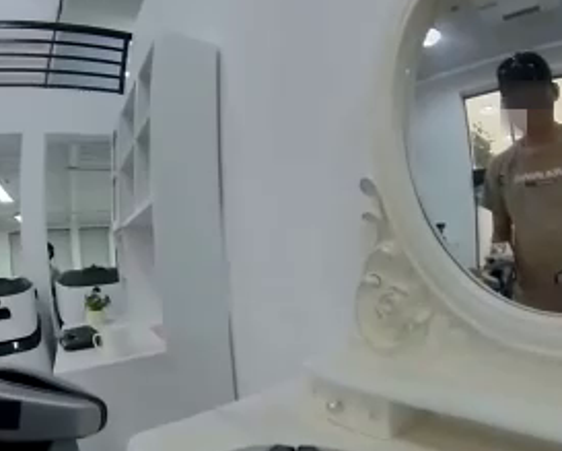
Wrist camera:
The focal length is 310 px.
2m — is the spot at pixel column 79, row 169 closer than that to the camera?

No.

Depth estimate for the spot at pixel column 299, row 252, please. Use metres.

0.77m.

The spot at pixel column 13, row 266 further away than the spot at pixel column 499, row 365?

Yes.

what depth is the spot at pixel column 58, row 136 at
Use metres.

2.60m.

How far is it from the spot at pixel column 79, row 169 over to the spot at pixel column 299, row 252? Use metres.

3.68m.

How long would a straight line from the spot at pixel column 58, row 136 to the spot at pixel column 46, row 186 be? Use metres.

0.50m.

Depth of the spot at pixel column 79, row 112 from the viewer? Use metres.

2.67m.

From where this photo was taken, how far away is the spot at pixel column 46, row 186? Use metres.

2.44m.

